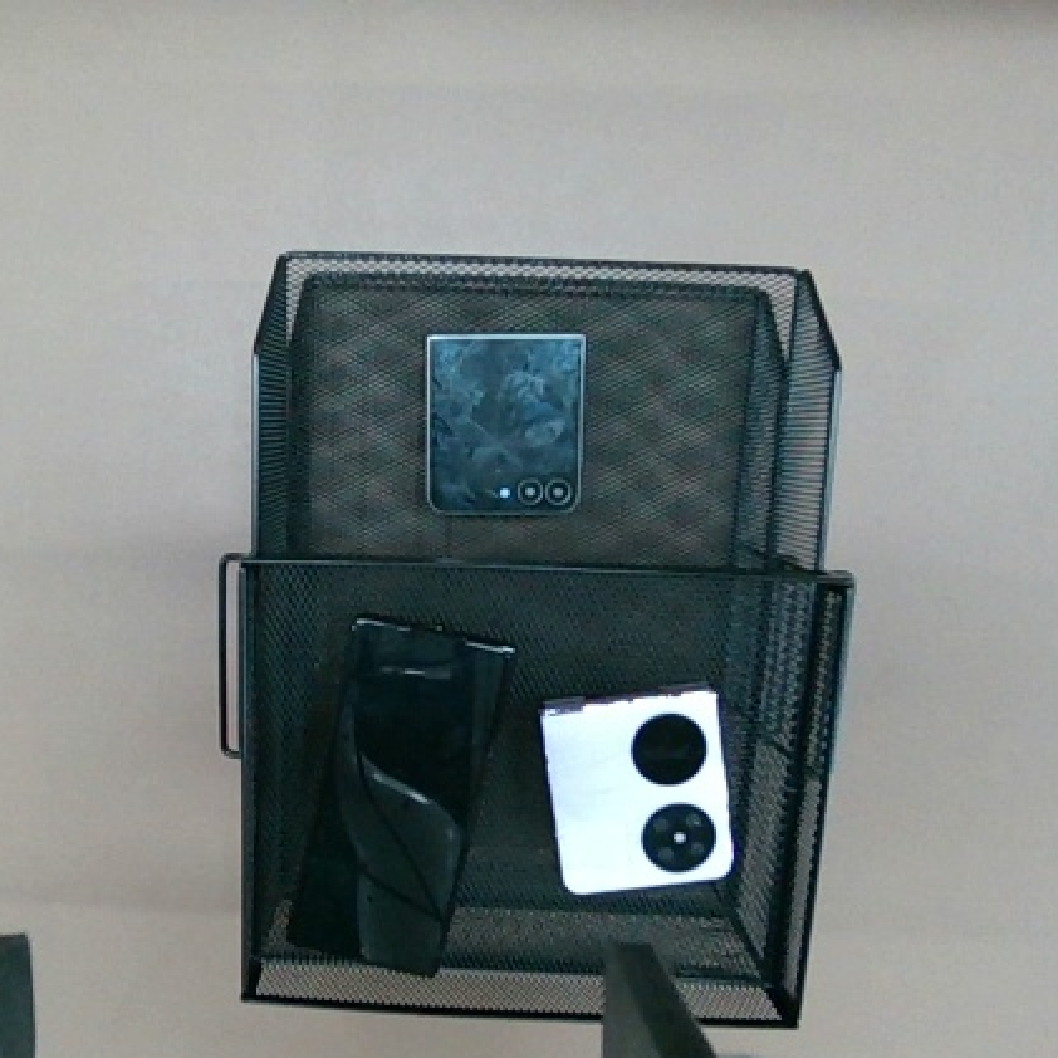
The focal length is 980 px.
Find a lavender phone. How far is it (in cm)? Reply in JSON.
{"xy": [639, 792], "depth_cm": 41.6}
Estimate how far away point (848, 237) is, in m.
0.509
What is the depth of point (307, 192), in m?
0.515
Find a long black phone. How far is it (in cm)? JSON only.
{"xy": [400, 792], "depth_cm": 42.5}
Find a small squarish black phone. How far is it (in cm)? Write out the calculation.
Position in the image: (508, 423)
Edge pixels: (425, 425), (581, 425)
Size in pixels = 581 - 425 = 156 px
Physical size ≈ 7.8 cm
Distance from the camera = focal length · physical size / size in pixels = 980 · 7.8 / 156 = 49.0 cm
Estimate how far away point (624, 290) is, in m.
0.515
